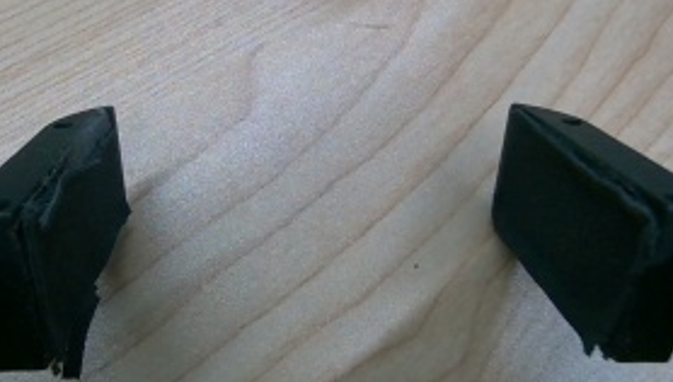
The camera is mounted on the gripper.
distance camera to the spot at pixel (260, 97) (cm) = 11.4
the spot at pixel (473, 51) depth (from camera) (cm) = 12.4
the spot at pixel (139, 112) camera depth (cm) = 11.0
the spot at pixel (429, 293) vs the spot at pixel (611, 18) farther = spot at pixel (611, 18)
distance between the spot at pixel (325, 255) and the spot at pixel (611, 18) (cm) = 9.2
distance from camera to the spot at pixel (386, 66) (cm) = 12.0
